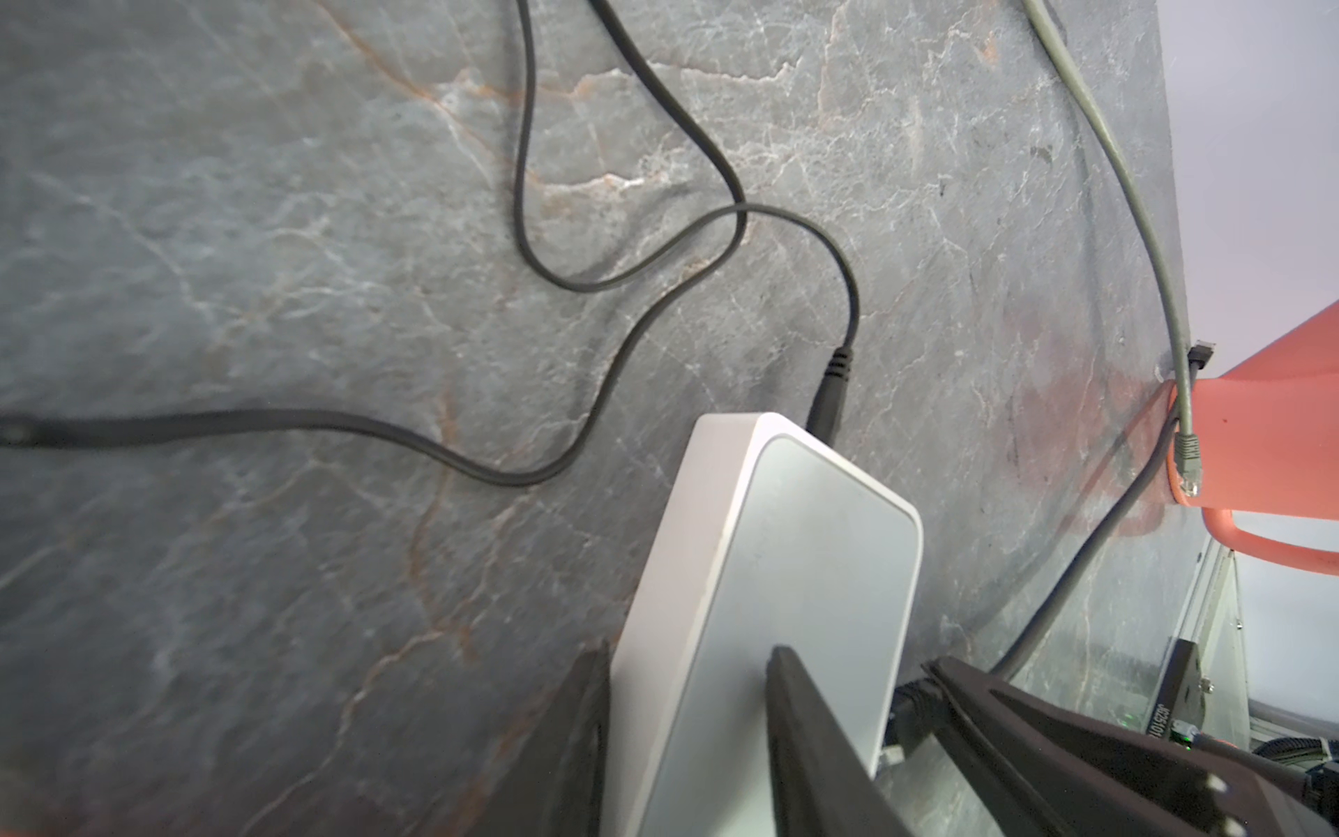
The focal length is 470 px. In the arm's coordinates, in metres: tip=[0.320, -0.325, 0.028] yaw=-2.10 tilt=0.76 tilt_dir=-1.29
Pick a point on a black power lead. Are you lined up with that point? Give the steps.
Black power lead: pixel (118, 437)
Going straight down, the gripper lands at: (673, 684)
Error right in the image ≈ -0.080 m
Error up in the image ≈ 0.046 m
Image right, in the arm's axes = (cos(yaw), sin(yaw)) = (cos(-2.10), sin(-2.10)) = (-0.505, -0.863)
Image up, in the arm's axes = (-sin(yaw), cos(yaw)) = (0.863, -0.505)
Move = error right × image right + error up × image up = -0.080 × (-0.505, -0.863) + 0.046 × (0.863, -0.505) = (0.080, 0.046) m
Target = tip + move = (0.320, -0.325) + (0.080, 0.046) = (0.400, -0.279) m
Distance to move = √(0.080² + 0.046²) = 0.092 m
Lined up (within 0.02 m)? 0.092 ≥ 0.02, so no
